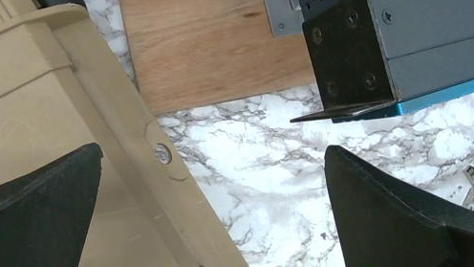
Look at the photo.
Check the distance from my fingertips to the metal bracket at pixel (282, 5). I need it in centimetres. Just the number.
35.3
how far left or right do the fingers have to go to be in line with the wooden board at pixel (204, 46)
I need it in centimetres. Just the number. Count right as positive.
-2.3
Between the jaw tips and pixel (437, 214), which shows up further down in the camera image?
pixel (437, 214)
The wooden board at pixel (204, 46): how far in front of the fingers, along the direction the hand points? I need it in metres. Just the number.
0.250
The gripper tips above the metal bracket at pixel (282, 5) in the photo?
no
